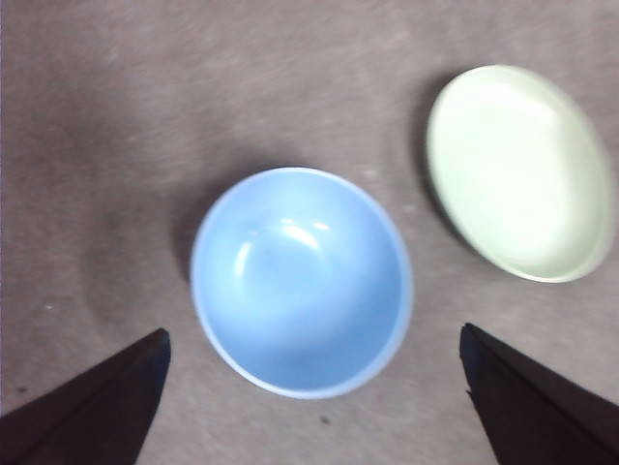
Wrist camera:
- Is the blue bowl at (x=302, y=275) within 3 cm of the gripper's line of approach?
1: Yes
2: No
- 2
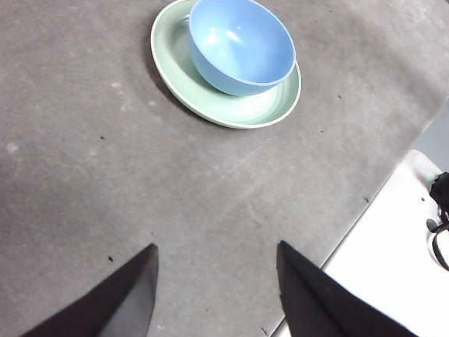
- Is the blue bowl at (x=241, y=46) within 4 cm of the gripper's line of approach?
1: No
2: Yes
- 1
